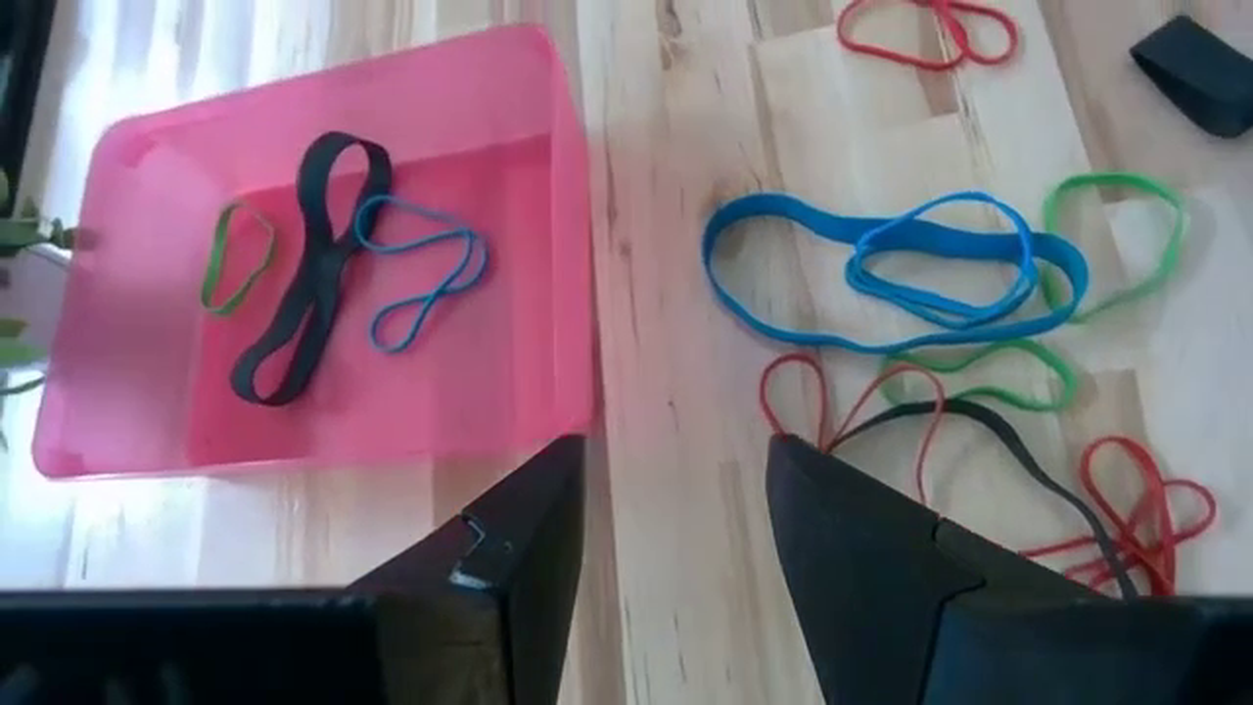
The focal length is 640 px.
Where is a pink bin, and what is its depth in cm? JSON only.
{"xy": [463, 104], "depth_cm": 31.6}
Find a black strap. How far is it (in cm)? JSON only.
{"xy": [310, 296], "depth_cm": 33.7}
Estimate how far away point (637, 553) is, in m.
0.271
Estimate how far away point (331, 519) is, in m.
0.311
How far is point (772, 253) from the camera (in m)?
0.291
